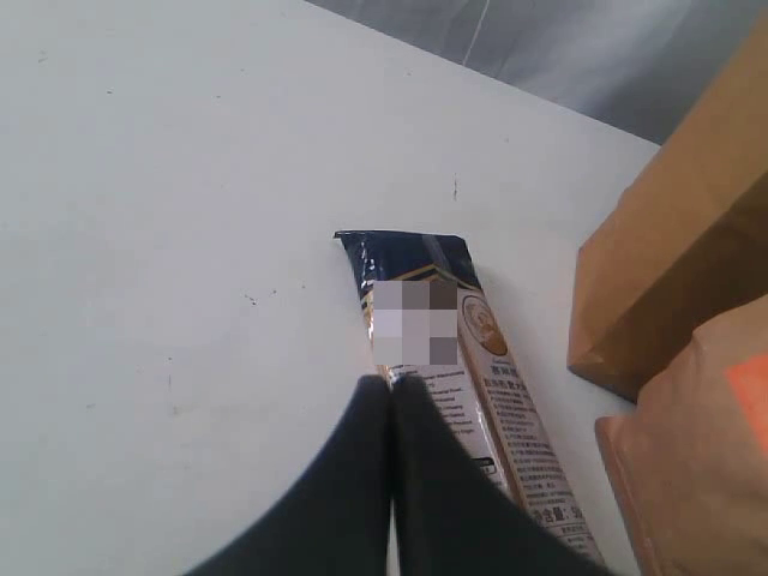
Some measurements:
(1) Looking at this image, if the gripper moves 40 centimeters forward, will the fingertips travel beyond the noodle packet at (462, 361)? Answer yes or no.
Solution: yes
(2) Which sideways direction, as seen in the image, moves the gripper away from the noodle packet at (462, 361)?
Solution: left
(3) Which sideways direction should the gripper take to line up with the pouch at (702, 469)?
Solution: right
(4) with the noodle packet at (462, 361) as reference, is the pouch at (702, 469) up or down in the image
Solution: down
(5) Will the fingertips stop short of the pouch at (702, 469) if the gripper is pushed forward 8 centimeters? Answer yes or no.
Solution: yes
